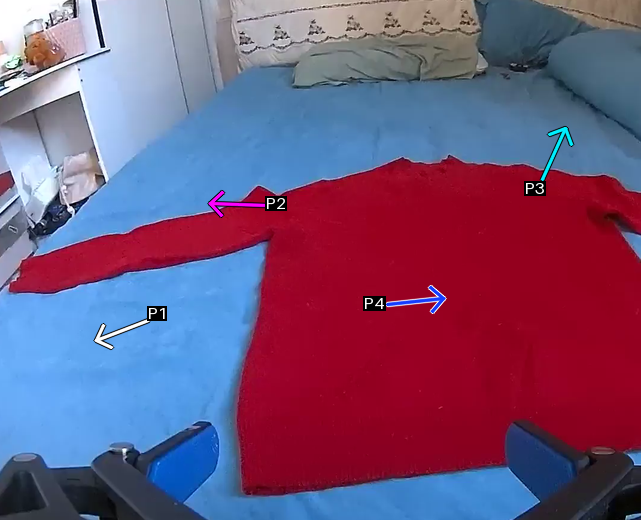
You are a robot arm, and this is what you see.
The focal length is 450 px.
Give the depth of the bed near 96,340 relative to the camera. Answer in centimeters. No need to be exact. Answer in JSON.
{"estimate_cm": 44}
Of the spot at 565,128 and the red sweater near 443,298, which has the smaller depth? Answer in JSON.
{"estimate": "red sweater near 443,298"}
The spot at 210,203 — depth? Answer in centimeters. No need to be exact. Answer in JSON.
{"estimate_cm": 69}
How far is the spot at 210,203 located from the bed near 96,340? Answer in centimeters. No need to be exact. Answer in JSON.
{"estimate_cm": 32}
